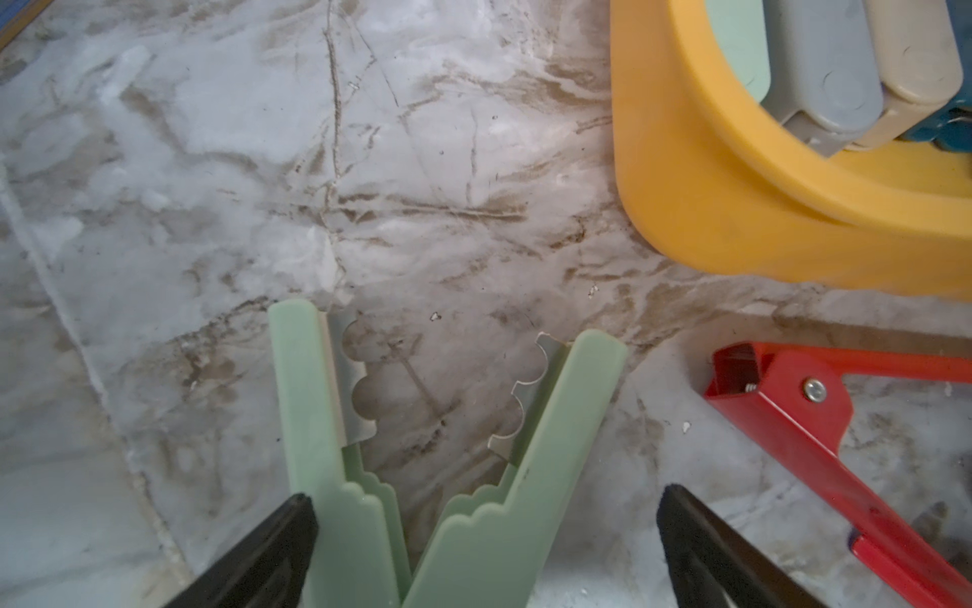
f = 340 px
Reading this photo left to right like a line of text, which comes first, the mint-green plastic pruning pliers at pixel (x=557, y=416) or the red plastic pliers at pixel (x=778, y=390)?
The mint-green plastic pruning pliers.
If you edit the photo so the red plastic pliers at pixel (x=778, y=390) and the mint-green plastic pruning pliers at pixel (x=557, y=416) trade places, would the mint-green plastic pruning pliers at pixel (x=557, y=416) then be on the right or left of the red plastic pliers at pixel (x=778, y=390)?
Right.
